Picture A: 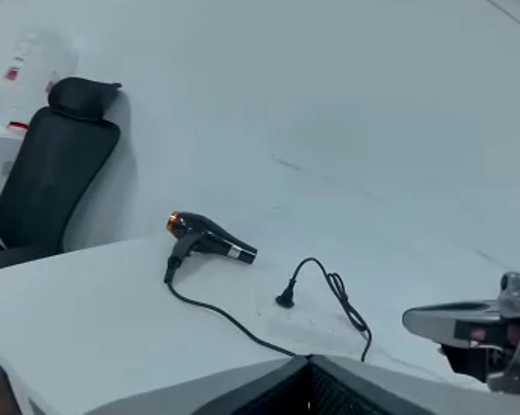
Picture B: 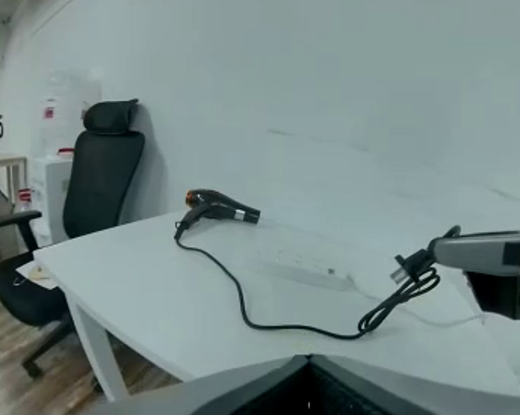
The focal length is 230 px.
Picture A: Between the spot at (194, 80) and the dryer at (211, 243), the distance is 0.573m.
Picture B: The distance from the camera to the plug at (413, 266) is 0.172m.
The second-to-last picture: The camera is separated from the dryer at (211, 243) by 0.585m.
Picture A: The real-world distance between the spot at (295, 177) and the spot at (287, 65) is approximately 0.374m.
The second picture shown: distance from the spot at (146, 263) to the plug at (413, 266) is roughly 0.449m
